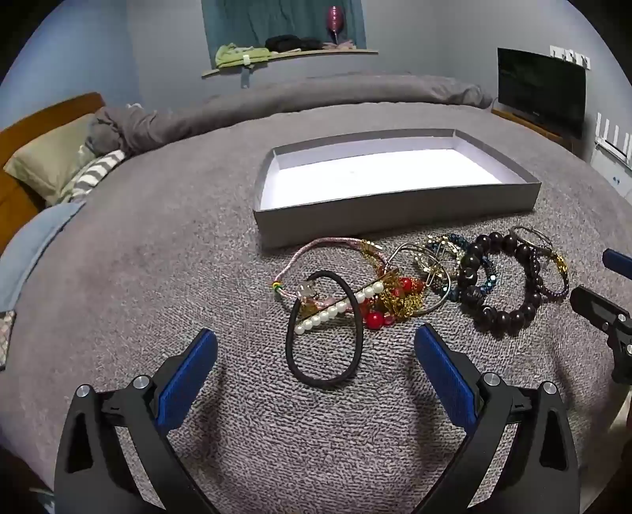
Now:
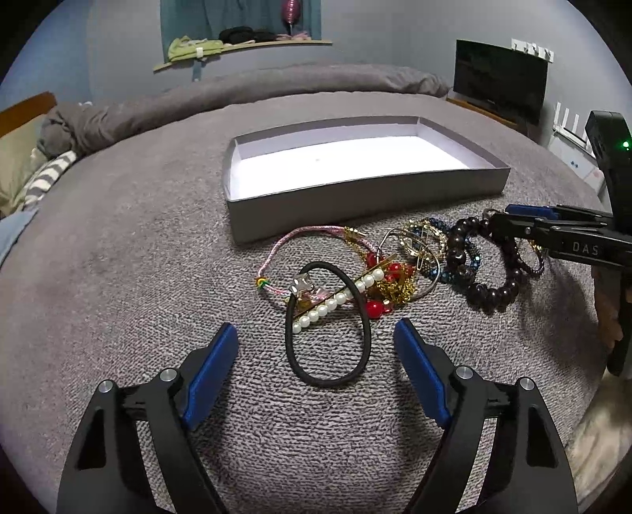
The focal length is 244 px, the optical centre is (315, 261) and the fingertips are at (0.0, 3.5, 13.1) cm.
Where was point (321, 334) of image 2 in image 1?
[321, 337]
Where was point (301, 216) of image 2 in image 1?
[325, 227]
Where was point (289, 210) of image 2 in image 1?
[314, 221]
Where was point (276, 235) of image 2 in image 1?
[300, 244]
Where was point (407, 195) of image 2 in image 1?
[430, 210]
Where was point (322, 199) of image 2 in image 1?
[346, 211]
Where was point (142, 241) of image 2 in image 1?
[180, 240]
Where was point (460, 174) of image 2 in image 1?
[486, 189]
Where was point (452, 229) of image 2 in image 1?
[470, 247]
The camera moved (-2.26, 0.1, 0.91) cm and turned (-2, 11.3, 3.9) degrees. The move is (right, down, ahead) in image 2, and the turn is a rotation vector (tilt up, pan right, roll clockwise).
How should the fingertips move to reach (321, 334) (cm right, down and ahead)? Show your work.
Match in image 1: (321, 337)
Lens distortion: small
Corrected for the turn = (321, 337) rotated by (2, -11.3, -3.9) degrees = (278, 330)
Disparity in x = 278 - 321 = -43 px
Pixels from centre = 278 - 315 = -37 px
Depth = (focal length * move right - pixels from centre * move ahead) / disparity = (244 * (-2.26) - (-37) * 0.91) / (-43) = (-551.44 - (-33.67)) / (-43) = -517.77 / (-43) = 12.0 cm
Right of the camera = (x - centre x) * depth / focal length = (321 - 315) * 12.0 / 244 = 0.3 cm
Down from the camera = (y - centre y) * depth / focal length = (334 - 261) * 12.0 / 244 = 3.6 cm
Offset = (right, down, depth) - fingertips = (0.3, 3.6, 12.0) - (0.0, 3.5, 13.1) = (0.3, 0.1, -1.1) cm
Between the fingers? yes
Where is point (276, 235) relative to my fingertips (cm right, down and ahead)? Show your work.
Match in image 1: (300, 244)
Lens distortion: small
Corrected for the turn = (300, 244) rotated by (2, -11.3, -3.9) degrees = (249, 237)
Disparity in x = 249 - 276 = -27 px
Pixels from centre = 249 - 315 = -66 px
Depth = (focal length * move right - pixels from centre * move ahead) / disparity = (244 * (-2.26) - (-66) * 0.91) / (-27) = (-551.44 - (-60.06)) / (-27) = -491.38 / (-27) = 18.2 cm
Right of the camera = (x - centre x) * depth / focal length = (276 - 315) * 18.2 / 244 = -2.9 cm
Down from the camera = (y - centre y) * depth / focal length = (235 - 261) * 18.2 / 244 = -1.9 cm
Offset = (right, down, depth) - fingertips = (-2.9, -1.9, 18.2) - (0.0, 3.5, 13.1) = (-2.9, -5.4, 5.1) cm
Between the fingers? no
